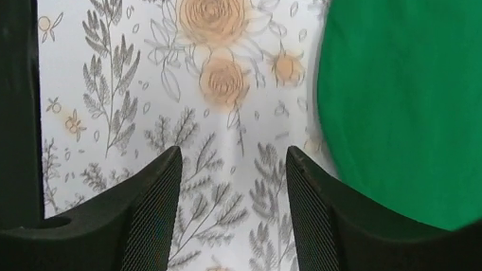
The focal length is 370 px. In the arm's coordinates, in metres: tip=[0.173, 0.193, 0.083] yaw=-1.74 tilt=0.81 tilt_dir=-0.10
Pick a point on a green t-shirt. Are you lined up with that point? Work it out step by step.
Green t-shirt: at (428, 79)
Going straight down, the gripper lands at: (243, 132)
Gap right in the picture ≈ 0.103 m
Gap up in the picture ≈ 0.031 m
Picture right, in the arm's axes = (cos(yaw), sin(yaw)) = (cos(-1.74), sin(-1.74)) = (-0.168, -0.986)
Picture up, in the arm's axes = (-sin(yaw), cos(yaw)) = (0.986, -0.168)
Move = gap right * picture right + gap up * picture up = 0.103 * (-0.168, -0.986) + 0.031 * (0.986, -0.168) = (0.013, -0.107) m
Goal = tip + move = (0.173, 0.193) + (0.013, -0.107) = (0.186, 0.086) m
Distance to move = sqrt(0.013^2 + (-0.107)^2) = 0.108 m
Lined up (within 0.02 m)? 0.108 >= 0.02, so no
